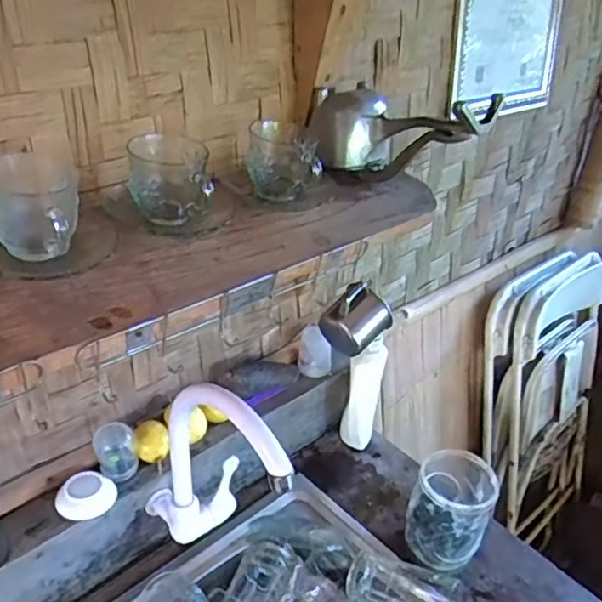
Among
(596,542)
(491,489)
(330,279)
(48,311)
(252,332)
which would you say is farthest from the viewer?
(596,542)

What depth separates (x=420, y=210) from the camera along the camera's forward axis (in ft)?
2.558

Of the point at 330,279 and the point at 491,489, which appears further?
the point at 330,279

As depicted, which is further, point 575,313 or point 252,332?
point 575,313

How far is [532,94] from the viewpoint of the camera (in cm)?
129.0

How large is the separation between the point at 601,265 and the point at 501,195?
378mm

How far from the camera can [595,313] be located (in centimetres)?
163.9

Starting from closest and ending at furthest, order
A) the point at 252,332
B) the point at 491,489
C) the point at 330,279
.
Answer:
the point at 491,489
the point at 252,332
the point at 330,279

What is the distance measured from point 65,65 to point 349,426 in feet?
2.130

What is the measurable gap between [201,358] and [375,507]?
1.116 ft

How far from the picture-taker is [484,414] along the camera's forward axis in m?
1.447

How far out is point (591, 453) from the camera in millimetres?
1860

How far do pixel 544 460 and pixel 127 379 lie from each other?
3.906ft

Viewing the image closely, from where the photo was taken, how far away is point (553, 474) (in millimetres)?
1804

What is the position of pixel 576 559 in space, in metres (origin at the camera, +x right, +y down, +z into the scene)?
(0.812, 0.766, 1.790)

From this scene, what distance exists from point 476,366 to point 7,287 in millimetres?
1122

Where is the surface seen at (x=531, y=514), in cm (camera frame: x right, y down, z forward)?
(69.6, 64.7, 183.7)

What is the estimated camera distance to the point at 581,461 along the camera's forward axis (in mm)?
1843

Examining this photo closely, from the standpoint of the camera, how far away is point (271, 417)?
95.4 centimetres

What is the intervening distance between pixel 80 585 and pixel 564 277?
128.9cm

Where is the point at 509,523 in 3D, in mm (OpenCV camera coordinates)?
(540, 576, 1572)

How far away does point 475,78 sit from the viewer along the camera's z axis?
3.734 feet
